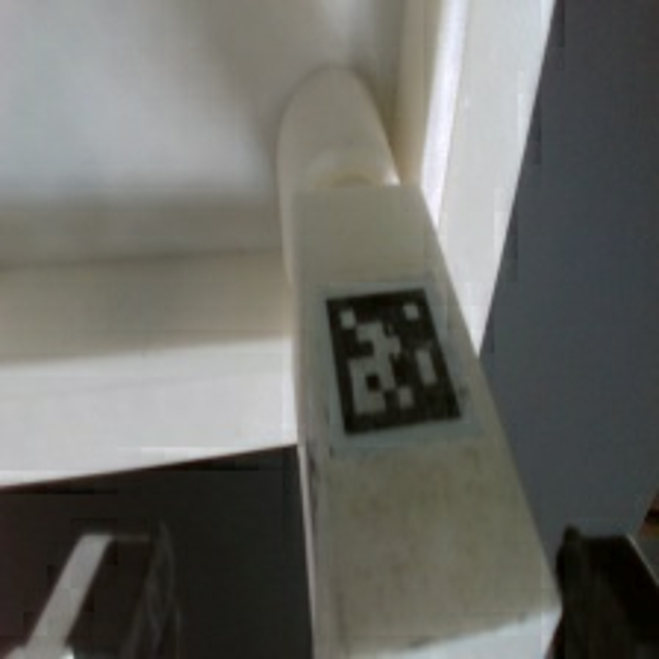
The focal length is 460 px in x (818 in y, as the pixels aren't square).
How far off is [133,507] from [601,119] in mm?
194

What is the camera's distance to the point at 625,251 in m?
0.183

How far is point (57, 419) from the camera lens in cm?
13.7

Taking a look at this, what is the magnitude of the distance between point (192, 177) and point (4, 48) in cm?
4.9

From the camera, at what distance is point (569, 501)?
0.243 meters

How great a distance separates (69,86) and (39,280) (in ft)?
0.122

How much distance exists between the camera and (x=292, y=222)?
10.6cm

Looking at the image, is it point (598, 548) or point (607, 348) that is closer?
point (598, 548)

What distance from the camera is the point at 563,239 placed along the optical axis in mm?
175

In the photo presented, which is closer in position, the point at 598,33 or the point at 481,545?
the point at 481,545

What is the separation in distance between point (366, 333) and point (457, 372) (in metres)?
0.017

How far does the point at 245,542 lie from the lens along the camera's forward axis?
21.3 cm

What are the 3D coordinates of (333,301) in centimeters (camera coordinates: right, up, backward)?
(0.0, 0.3, -9.1)

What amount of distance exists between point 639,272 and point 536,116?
72 millimetres

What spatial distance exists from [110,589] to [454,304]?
0.066 m

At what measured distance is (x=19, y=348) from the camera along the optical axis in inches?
5.07

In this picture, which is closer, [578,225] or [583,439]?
[578,225]

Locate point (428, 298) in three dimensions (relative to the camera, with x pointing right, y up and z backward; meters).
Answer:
(0.018, 0.003, -0.091)

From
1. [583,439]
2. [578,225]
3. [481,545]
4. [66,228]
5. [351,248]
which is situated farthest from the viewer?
[583,439]

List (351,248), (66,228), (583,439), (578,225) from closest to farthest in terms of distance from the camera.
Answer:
(351,248), (66,228), (578,225), (583,439)

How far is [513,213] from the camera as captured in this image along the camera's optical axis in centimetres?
16.7

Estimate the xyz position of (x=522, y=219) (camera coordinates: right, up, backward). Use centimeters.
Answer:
(6.8, 2.1, -16.8)

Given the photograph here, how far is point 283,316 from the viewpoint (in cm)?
13.9
